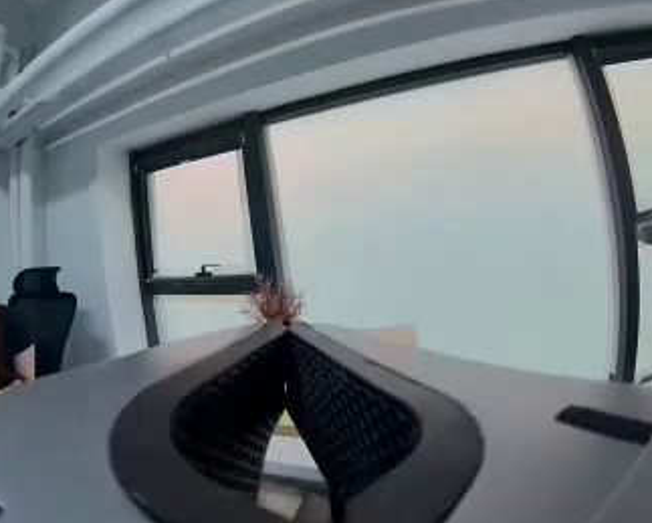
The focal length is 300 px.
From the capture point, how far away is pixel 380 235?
1473 mm

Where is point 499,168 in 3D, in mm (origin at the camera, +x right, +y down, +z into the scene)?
(808, -384, 1285)

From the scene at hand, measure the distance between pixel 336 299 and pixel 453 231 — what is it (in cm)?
65.4

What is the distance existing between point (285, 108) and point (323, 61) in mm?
405

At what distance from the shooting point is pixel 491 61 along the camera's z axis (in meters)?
1.142

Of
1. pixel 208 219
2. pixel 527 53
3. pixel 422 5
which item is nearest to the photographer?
pixel 422 5

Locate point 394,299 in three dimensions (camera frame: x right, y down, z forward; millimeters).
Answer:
(330, 190, 1519)

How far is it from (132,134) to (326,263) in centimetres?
127.3

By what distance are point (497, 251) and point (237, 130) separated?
4.704ft

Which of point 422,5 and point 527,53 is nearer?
point 422,5

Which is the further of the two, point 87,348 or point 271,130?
point 87,348

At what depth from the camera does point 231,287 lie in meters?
1.648

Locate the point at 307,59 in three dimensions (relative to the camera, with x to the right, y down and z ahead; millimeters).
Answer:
(-57, -819, 1063)

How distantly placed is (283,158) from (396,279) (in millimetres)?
831

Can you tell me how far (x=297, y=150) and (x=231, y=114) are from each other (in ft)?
1.334

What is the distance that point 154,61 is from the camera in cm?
105.7

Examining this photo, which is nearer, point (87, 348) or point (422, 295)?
point (422, 295)

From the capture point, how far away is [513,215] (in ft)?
4.312

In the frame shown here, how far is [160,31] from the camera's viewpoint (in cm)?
83.9

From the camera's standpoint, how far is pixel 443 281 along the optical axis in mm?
1449

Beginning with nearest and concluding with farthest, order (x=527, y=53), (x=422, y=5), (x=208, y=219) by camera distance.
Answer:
1. (x=422, y=5)
2. (x=527, y=53)
3. (x=208, y=219)

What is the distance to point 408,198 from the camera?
4.617 ft

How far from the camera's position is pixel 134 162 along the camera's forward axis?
5.435 feet
